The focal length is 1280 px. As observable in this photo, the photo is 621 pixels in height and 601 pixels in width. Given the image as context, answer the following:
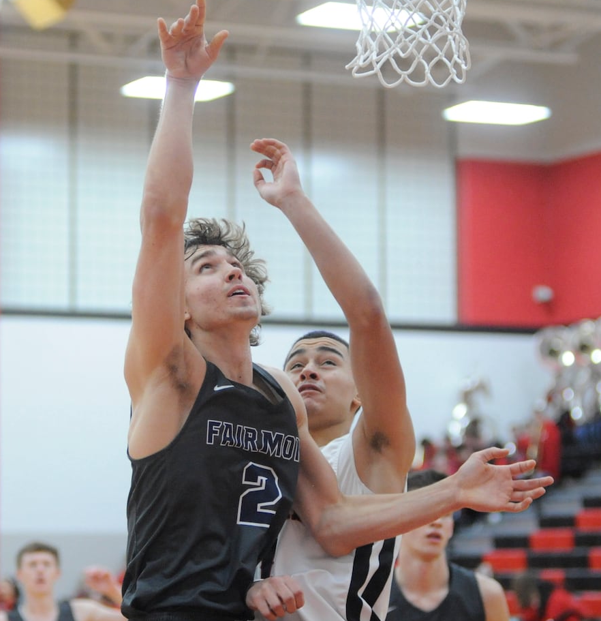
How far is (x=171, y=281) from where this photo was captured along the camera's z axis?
10.4 ft

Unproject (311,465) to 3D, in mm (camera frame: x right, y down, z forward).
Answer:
(32, 439, 3618)

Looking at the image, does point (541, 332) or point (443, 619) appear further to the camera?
point (541, 332)

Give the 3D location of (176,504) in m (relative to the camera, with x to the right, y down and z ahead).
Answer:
(-0.31, 0.48, 3.19)

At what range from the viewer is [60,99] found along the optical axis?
1724 centimetres

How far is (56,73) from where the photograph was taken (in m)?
17.2

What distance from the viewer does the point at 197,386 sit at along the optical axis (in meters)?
3.30

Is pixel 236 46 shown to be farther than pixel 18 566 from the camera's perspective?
Yes

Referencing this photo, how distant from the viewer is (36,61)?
55.8ft

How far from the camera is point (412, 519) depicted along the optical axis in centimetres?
339

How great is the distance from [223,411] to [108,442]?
13490mm

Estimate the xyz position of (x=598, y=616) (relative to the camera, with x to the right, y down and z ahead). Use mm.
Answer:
(3155, 3238, 13589)

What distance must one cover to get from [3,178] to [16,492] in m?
4.09

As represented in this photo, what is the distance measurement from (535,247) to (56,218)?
771 centimetres

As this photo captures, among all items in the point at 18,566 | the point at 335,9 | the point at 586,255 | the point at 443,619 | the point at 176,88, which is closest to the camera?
the point at 176,88

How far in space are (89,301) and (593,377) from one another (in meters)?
6.90

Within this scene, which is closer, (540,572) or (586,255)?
(540,572)

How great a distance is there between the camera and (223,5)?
1713 centimetres

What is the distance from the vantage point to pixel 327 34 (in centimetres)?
1775

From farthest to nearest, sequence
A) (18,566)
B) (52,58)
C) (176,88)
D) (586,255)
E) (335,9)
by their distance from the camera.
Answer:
(586,255) → (52,58) → (335,9) → (18,566) → (176,88)

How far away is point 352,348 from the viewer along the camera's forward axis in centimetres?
370

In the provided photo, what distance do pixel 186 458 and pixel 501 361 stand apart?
16490 mm

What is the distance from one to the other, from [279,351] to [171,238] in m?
14.5
